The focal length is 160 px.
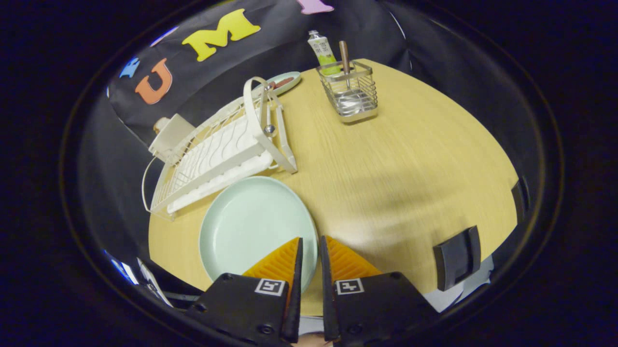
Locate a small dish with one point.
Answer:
[285, 81]

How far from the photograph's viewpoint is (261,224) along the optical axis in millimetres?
184

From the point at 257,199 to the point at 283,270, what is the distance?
13.8 centimetres

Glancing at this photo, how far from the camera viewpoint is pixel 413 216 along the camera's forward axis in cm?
13.6

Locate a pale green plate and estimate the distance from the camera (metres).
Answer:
(251, 226), 0.188 metres

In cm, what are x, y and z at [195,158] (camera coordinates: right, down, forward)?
(-36.3, -6.8, 37.5)

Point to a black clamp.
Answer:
[456,258]

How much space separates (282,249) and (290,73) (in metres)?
0.64

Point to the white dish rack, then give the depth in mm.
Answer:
[217,149], 349 mm

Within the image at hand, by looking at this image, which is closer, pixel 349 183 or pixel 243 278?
pixel 243 278

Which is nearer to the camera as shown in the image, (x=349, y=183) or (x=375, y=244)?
(x=375, y=244)

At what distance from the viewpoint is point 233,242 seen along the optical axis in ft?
0.60

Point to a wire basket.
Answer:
[350, 94]

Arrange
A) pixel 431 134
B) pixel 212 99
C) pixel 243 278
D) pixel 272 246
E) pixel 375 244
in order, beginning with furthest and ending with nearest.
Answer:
pixel 212 99 → pixel 431 134 → pixel 272 246 → pixel 375 244 → pixel 243 278

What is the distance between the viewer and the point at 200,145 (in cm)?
41.3

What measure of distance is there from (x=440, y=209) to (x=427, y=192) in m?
0.03

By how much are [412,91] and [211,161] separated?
52.7 cm

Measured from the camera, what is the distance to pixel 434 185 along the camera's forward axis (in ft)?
0.47

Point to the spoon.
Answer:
(344, 55)

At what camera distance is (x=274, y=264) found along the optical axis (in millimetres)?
90

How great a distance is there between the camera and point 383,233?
0.14 meters

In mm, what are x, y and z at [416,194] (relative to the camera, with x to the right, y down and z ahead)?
(117, 22, 148)

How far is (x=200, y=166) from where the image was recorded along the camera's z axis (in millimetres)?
336
